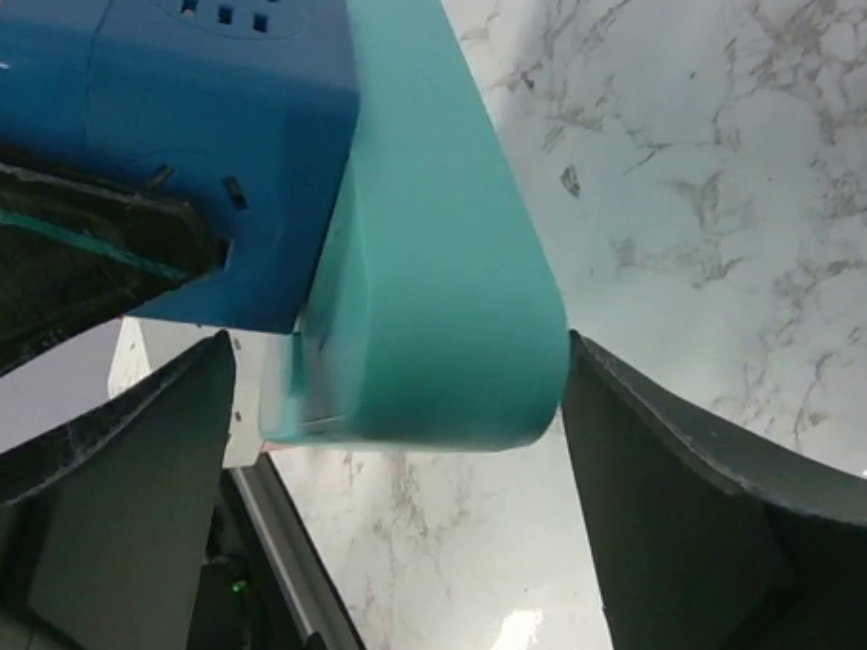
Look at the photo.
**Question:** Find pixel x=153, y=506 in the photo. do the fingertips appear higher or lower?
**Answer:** higher

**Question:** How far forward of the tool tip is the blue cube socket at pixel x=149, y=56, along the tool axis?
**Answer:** around 1.8 centimetres

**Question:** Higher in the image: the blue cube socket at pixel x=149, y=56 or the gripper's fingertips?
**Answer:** the blue cube socket at pixel x=149, y=56

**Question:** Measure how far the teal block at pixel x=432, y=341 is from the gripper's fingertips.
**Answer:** around 4.1 centimetres

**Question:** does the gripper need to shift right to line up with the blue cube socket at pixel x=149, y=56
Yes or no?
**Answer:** no

